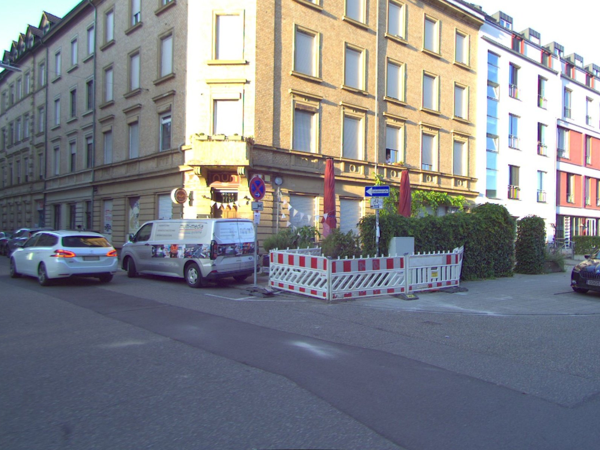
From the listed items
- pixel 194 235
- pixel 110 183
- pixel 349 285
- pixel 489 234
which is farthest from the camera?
pixel 110 183

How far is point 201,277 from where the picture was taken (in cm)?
1022

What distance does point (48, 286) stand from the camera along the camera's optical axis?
9.48 m

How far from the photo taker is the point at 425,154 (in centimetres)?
2227

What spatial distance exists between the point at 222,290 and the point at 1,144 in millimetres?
38628

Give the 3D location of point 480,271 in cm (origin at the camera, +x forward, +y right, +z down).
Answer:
(1309, 644, 161)

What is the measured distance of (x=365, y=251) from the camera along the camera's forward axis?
354 inches

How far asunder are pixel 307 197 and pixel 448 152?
10787 millimetres

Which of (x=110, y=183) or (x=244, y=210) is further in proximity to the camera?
(x=110, y=183)

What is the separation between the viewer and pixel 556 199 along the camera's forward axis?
3022 cm

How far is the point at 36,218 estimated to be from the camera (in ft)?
98.0

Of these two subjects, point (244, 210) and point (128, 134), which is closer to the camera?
point (244, 210)

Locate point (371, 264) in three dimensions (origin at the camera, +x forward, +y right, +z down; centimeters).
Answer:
(893, 174, 93)

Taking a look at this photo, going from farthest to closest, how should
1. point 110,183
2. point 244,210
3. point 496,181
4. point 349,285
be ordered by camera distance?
point 496,181, point 110,183, point 244,210, point 349,285

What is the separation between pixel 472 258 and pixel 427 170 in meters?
10.1

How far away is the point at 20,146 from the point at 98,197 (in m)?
14.5

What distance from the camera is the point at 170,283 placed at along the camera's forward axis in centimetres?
1075

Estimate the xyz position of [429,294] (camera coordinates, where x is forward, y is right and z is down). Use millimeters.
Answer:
(9405, 3307, 1720)

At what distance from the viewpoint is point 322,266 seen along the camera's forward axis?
8.60m

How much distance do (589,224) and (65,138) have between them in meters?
43.8

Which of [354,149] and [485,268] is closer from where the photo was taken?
[485,268]

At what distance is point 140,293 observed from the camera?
29.4 feet

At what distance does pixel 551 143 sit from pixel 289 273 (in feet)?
97.5
